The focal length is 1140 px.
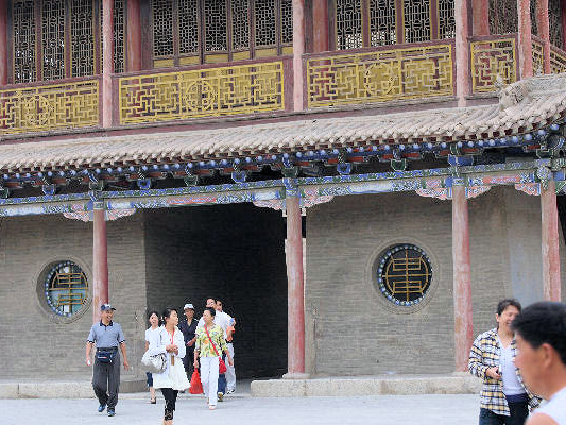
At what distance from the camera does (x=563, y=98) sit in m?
14.0

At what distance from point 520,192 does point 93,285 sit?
663 cm

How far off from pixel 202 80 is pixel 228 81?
17.5 inches

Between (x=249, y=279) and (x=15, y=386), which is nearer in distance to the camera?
(x=15, y=386)

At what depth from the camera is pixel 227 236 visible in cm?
2121

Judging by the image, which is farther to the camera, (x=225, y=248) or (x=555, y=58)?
(x=225, y=248)

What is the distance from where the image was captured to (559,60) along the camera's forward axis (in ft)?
57.6

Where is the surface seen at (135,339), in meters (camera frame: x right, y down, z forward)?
(-2.38, 2.05, 18.43)

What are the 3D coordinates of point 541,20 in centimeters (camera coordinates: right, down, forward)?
(387, -288, 1721)

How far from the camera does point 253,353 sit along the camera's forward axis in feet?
70.3

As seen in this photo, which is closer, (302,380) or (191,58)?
(302,380)

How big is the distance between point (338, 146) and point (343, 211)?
2126 mm

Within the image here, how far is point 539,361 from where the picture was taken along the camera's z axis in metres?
3.69

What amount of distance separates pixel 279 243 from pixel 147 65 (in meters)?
4.97

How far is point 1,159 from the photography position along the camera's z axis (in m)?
17.7

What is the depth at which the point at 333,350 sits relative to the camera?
56.3 ft

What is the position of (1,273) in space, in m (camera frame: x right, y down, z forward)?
(-4.84, 1.05, 19.65)

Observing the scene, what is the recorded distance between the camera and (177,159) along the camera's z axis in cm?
1638

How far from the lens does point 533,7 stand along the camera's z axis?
18.3m

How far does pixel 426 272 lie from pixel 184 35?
19.2ft

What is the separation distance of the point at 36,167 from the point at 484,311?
6961 mm
